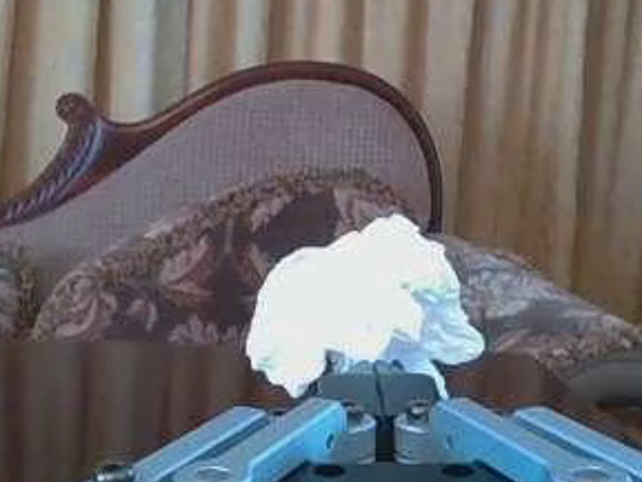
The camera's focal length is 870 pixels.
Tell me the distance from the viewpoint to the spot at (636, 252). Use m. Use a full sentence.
Seen from the camera, the spot at (636, 252) lies at a depth of 2.720 m.
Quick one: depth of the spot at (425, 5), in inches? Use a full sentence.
Measured from the camera, the spot at (425, 5) is 97.3 in away.
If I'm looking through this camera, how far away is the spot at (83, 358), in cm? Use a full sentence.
The camera is separated from the spot at (83, 358) by 66.5 cm.
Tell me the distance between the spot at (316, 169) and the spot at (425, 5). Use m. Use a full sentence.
Going straight from the spot at (316, 169) to the spot at (425, 5) covers 0.994 m.
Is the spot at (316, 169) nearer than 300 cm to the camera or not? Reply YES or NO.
YES
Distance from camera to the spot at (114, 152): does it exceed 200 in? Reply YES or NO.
NO
